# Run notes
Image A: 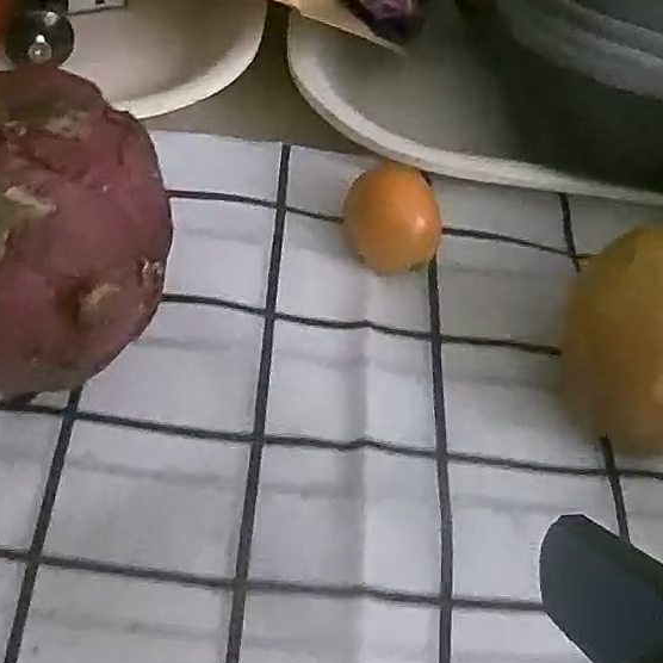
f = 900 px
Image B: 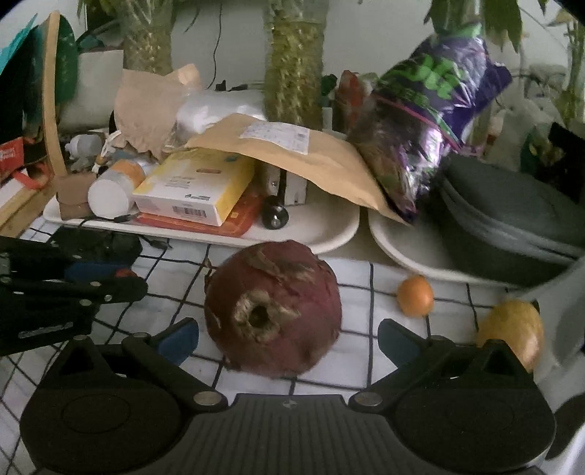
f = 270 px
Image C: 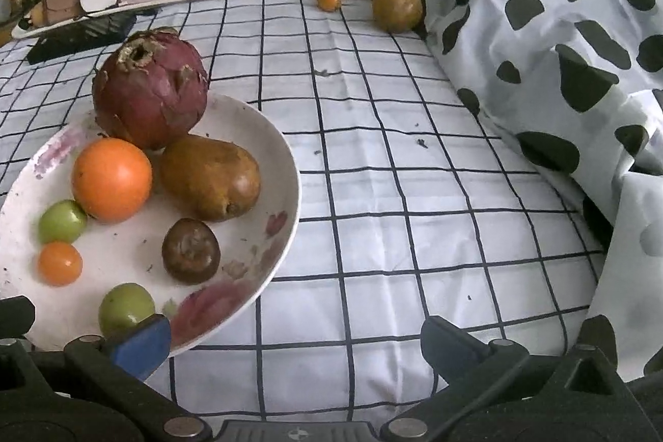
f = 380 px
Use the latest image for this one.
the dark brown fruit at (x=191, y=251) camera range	19.4 centimeters
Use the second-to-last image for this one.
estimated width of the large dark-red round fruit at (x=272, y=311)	6.9 centimeters
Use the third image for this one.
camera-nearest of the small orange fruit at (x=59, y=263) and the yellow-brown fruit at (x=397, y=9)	the small orange fruit
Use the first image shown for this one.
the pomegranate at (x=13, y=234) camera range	17.2 centimeters
